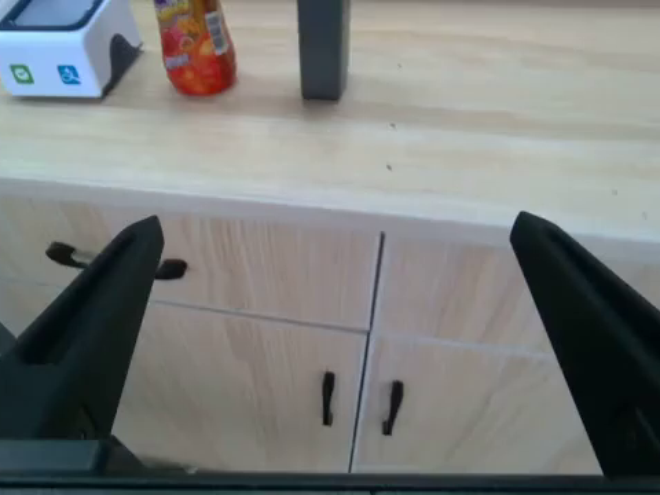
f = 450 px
Query: If you measured straight from the point at (655, 446) to the point at (70, 402) with a ruler, what would you get? Report lengths in metres.
Result: A straight line from the point at (655, 446) to the point at (70, 402) would be 0.093 meters long.
Query: How far into the scene is the point at (612, 329), counting from the camera? Report lengths in metres.
Result: From where the picture was taken, the point at (612, 329) is about 0.085 meters away.
Query: How far from the camera would you say the point at (106, 395) is? Report lengths in metres.
Result: Measured from the camera, the point at (106, 395) is 0.083 meters away.
Query: I'm wondering how far the point at (209, 184) is from the point at (106, 395). Report lengths in metres.
Result: Taking depth into account, the point at (106, 395) and the point at (209, 184) are 0.273 meters apart.
Query: Let me know the depth of the point at (655, 446). Report lengths in metres.
Result: Measured from the camera, the point at (655, 446) is 0.073 meters away.
Query: What is the direct line distance between the point at (612, 329) and the point at (18, 149)? Report lengths in metres.
Result: A straight line from the point at (612, 329) to the point at (18, 149) would be 0.443 meters long.
Query: Range to the point at (70, 402)? Report lengths in metres.
Result: The distance from the camera to the point at (70, 402) is 0.069 meters.
Query: Estimate how far from the lens the point at (18, 149) is. Report lengths in metres.
Result: Measured from the camera, the point at (18, 149) is 0.374 meters away.
